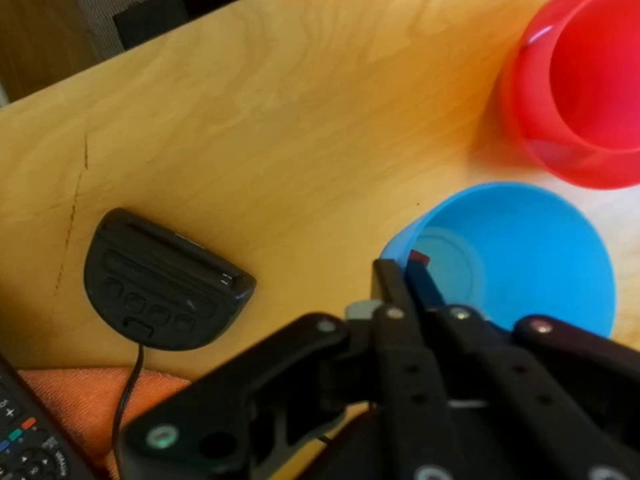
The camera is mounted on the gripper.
Prompt: whether the pink cup at pixel 625,87 is farther from the viewer than the blue cup at pixel 531,253
(yes/no)
Response: Yes.

Prompt: Of the two, pixel 173,439 and pixel 629,106, which is closest to the camera? Reply in plain English.
Response: That's pixel 173,439.

Prompt: How far away does pixel 631,307 sit from the point where this was shot, in millimeters? Reply in plain English.
Response: I'd say 351mm.

Prompt: Measure the straight-line distance from pixel 631,307 to the blue cup at pixel 531,253. Use millimeters. Reply in plain English.
Response: It comes to 202mm.

